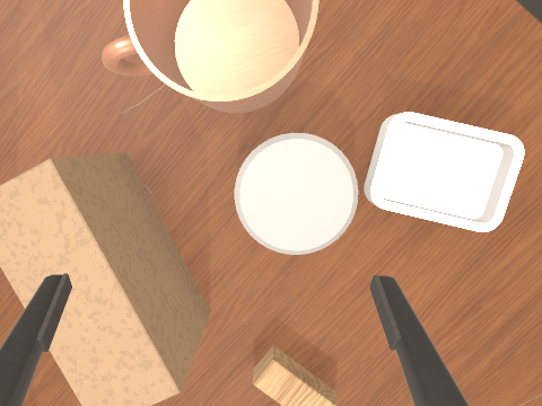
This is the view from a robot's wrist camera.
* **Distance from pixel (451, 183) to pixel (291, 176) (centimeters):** 12.0
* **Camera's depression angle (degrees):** 81
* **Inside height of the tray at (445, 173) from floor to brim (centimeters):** 1.4
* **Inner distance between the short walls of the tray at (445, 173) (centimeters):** 8.1
